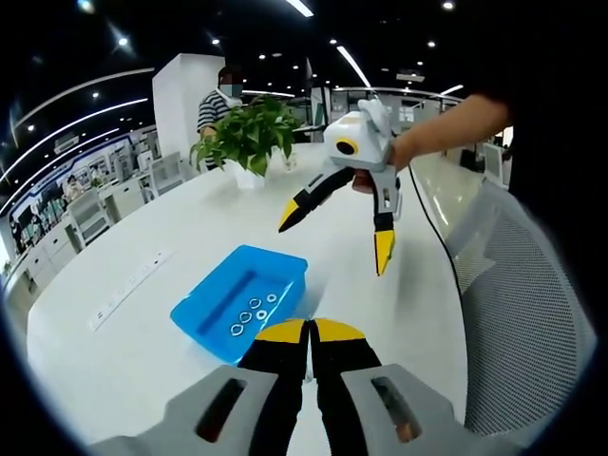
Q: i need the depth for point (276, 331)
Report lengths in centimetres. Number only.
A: 9.0
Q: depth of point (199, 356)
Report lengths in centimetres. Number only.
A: 19.2
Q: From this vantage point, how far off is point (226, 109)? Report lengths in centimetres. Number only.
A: 117.0
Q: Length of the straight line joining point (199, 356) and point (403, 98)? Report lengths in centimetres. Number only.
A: 679.9
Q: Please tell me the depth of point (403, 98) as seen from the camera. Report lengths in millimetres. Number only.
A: 4648
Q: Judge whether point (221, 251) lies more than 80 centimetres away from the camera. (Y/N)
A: N.
